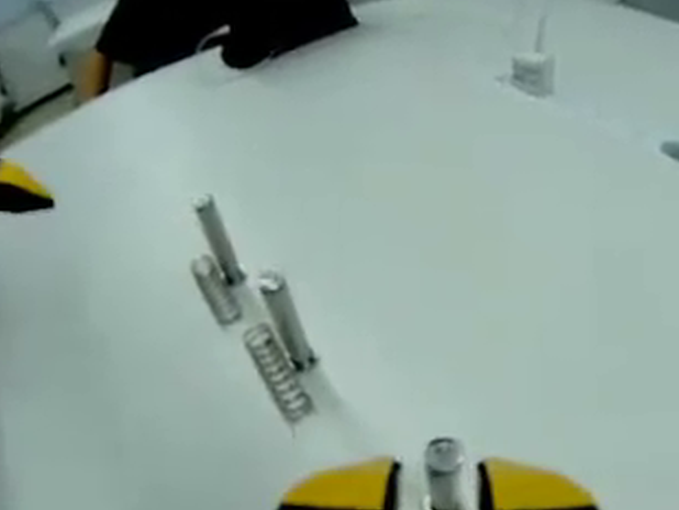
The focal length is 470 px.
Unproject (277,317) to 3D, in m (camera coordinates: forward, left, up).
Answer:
(0.199, 0.027, -0.027)

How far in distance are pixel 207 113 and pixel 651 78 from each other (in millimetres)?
532

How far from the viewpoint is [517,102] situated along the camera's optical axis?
410 mm

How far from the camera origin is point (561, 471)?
0.16 meters

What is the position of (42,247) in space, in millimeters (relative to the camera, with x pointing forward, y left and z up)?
(355, 272, 5)

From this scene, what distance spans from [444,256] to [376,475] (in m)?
0.18

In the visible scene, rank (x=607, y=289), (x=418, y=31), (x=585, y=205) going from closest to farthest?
(x=607, y=289)
(x=585, y=205)
(x=418, y=31)

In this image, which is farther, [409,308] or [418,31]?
[418,31]

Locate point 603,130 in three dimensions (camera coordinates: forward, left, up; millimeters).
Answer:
(351, -230, 112)

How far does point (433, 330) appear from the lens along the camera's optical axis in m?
0.23

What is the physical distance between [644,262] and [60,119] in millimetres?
784

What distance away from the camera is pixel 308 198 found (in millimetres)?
333

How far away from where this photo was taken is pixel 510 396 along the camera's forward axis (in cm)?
19.1

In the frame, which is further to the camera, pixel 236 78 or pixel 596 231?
pixel 236 78

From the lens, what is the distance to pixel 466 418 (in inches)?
7.43

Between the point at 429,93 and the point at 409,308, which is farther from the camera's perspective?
the point at 429,93

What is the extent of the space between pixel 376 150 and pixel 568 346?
22.7cm

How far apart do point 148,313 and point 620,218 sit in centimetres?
31.2

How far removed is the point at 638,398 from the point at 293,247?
218 mm

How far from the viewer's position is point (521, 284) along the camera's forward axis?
9.41 inches

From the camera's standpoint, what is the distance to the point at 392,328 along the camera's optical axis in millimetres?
234

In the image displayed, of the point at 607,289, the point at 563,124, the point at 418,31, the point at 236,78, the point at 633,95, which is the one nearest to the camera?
the point at 607,289

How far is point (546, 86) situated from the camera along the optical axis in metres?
0.40
